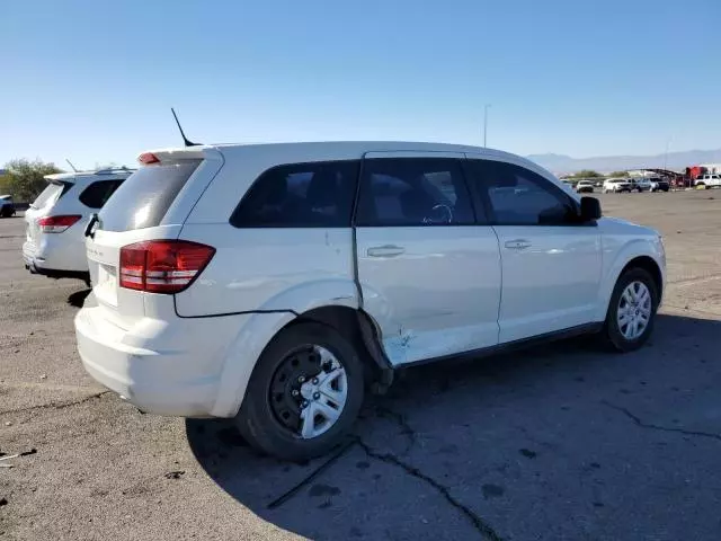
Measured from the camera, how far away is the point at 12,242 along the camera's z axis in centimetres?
1847

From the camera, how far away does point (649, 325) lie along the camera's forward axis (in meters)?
5.69

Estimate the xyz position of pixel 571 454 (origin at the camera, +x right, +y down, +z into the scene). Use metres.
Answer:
(1.25, 1.09, 3.54)

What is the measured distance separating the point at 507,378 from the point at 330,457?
191cm

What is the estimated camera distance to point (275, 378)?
3.47 m

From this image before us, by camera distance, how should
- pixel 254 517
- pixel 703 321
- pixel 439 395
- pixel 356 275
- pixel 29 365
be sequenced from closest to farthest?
1. pixel 254 517
2. pixel 356 275
3. pixel 439 395
4. pixel 29 365
5. pixel 703 321

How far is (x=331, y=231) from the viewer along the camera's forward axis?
3596 mm

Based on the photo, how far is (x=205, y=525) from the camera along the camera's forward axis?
2.92 metres

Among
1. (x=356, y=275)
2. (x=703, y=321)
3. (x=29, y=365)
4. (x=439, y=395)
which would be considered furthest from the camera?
(x=703, y=321)

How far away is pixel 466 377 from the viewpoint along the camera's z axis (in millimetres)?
4938

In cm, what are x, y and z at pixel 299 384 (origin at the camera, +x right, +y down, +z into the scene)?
(-36, 68, 354)

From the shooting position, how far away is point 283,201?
349 centimetres

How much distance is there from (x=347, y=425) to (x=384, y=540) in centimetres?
99

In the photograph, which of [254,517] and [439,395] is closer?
[254,517]

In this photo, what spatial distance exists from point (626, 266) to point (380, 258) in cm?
292

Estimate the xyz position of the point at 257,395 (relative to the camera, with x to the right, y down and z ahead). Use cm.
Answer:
(-58, 70, 337)

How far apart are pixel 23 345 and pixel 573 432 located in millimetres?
5379

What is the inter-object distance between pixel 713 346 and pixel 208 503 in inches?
192

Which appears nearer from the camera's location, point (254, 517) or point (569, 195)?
point (254, 517)

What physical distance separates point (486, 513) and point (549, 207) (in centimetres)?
272

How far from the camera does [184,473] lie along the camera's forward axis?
3443 mm

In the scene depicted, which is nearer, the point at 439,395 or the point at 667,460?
the point at 667,460

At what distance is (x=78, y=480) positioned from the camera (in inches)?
133
